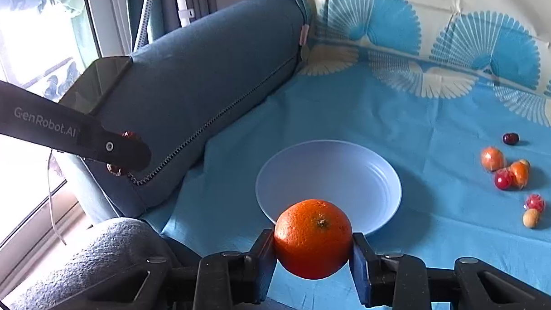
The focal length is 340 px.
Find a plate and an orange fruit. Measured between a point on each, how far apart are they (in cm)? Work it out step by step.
Plate: pixel (345, 174), depth ≈ 50.7 cm
Orange fruit: pixel (312, 233), depth ≈ 12.8 cm
Offset across the image ≈ 4.7 cm
Depth offset = 50.7 − 12.8 = 37.9 cm
Distance = √(offset across the image² + depth offset²) = √(4.7² + 37.9²) = 38.2 cm
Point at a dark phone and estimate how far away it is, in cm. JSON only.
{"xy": [91, 88], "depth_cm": 40.2}
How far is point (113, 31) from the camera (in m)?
1.051
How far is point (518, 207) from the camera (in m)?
0.446
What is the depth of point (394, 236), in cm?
41.9
